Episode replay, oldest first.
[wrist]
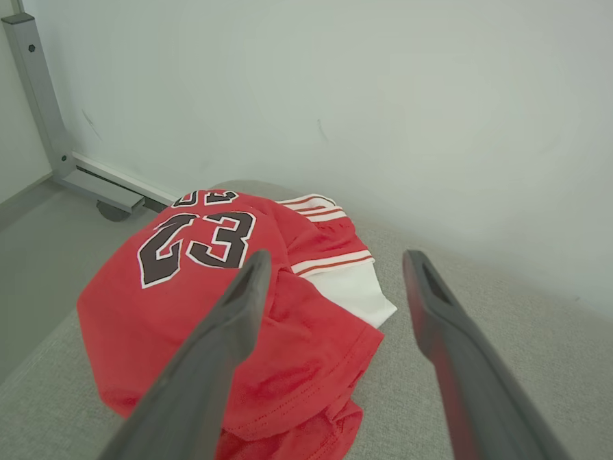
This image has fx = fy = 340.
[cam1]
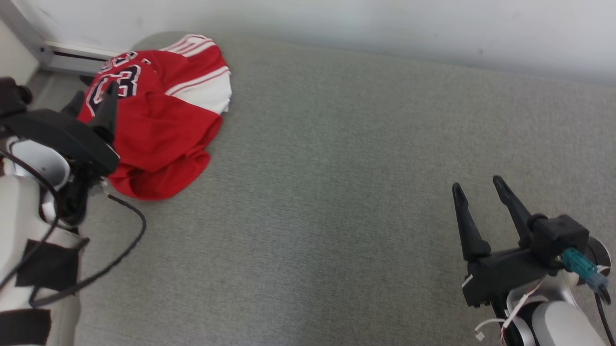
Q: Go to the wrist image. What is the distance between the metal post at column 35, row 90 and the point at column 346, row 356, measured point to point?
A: They're about 659 mm apart.
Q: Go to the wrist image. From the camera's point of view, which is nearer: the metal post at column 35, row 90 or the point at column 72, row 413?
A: That's the point at column 72, row 413.
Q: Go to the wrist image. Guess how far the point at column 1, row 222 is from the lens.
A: Close to 687 mm.
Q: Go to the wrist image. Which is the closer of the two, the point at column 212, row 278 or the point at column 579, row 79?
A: The point at column 212, row 278 is closer.
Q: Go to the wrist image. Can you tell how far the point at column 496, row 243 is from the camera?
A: About 520 mm from the camera.
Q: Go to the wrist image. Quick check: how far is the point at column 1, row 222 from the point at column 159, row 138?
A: Best guess: 375 mm.
